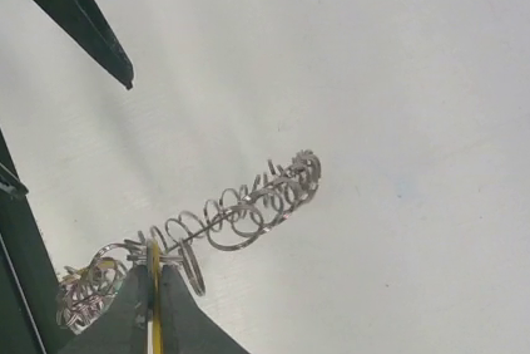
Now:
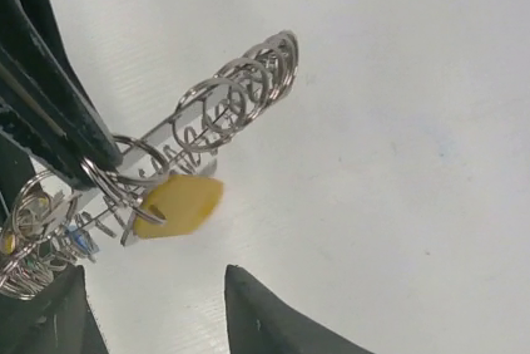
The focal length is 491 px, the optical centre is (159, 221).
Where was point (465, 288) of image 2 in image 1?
[420, 317]
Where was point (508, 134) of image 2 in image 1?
[457, 179]
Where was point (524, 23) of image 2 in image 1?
[469, 81]
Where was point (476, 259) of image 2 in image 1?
[430, 291]
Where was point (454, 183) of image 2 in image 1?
[410, 223]
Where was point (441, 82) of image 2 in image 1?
[398, 131]
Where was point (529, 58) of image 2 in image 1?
[474, 112]
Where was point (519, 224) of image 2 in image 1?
[468, 259]
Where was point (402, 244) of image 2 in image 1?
[364, 277]
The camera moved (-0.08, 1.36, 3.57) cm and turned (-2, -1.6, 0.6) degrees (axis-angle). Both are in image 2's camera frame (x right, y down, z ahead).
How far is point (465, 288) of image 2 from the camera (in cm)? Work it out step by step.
In image 1: (420, 317)
Lens distortion: small
With the camera's turn undone = (420, 317) rotated by (2, 1.6, -0.6) degrees = (437, 298)
Parallax in x = 437 - 465 = -28 px
Pixels from centre = 437 - 159 = 278 px
Depth = (focal length * move right - pixels from centre * move ahead) / parallax = (491 * (-0.08) - 278 * 3.57) / (-28) = (-39.28 - 992.46) / (-28) = -1031.74 / (-28) = 36.8 cm
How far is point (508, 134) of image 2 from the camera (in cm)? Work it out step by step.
In image 1: (457, 179)
Lens distortion: small
With the camera's turn undone = (457, 179) rotated by (2, 1.6, -0.6) degrees = (477, 158)
Parallax in x = 477 - 508 = -31 px
Pixels from centre = 477 - 159 = 318 px
Depth = (focal length * move right - pixels from centre * move ahead) / parallax = (491 * (-0.08) - 318 * 3.57) / (-31) = (-39.28 - 1135.26) / (-31) = -1174.54 / (-31) = 37.9 cm
